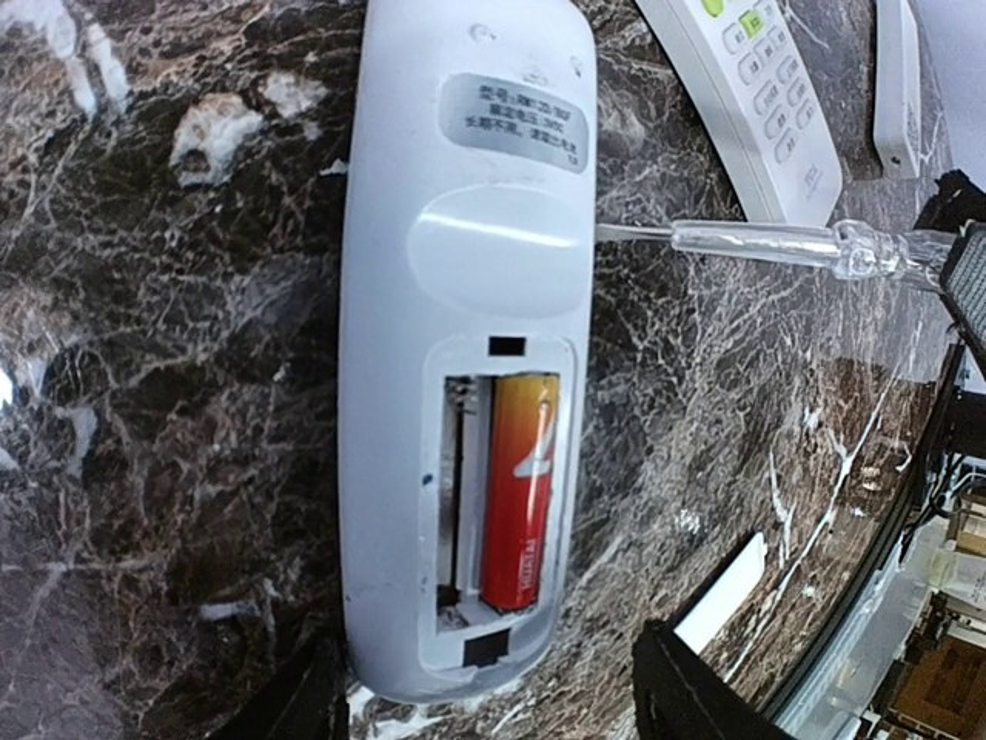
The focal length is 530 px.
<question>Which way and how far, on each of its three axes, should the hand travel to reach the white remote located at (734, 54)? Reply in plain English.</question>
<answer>The end effector reaches the white remote located at (734, 54) with its fingertips after moving 2.5 inches to the right, 4.6 inches up and 2.9 inches forward.</answer>
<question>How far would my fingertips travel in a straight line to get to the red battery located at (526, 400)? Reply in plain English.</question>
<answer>From the fingertips, the distance to the red battery comes to 2.0 inches.</answer>
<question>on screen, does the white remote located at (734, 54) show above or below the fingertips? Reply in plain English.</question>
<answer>The white remote located at (734, 54) appears above the fingertips in the 2D image.</answer>
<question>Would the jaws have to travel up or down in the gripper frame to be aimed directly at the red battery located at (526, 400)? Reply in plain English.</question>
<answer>To aim directly at the red battery located at (526, 400), the end effector must shift, in its own frame, up.</answer>
